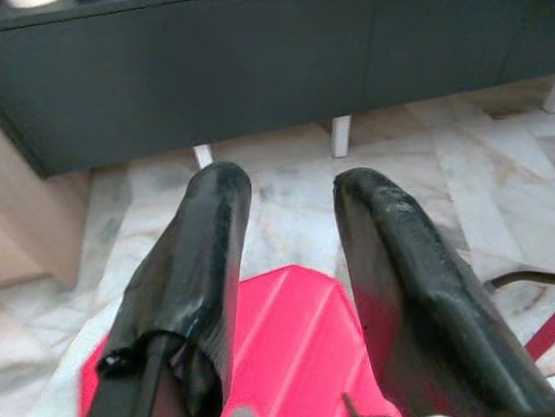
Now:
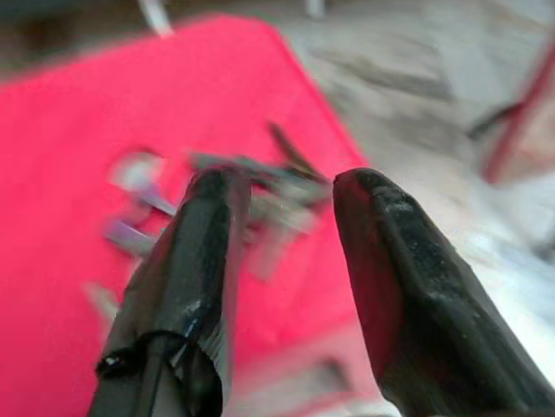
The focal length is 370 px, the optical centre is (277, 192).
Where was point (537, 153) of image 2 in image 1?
out of view
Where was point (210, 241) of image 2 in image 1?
on the gripper
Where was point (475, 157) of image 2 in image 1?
hidden
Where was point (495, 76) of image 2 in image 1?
[504, 226]
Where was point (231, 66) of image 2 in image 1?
[316, 327]
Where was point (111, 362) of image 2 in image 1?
on the gripper
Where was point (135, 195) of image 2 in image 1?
out of view
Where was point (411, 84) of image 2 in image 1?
hidden
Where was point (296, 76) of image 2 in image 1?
hidden
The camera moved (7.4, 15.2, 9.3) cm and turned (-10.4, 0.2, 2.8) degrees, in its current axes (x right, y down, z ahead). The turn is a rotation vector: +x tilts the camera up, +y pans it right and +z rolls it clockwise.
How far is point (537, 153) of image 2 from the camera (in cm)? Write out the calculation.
Match in image 1: out of view, so can't triangulate
Depth ≈ 37.6 cm
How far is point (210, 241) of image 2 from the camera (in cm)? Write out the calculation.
Match in image 1: it moves with the camera, so can't triangulate
Depth ≈ 6.2 cm
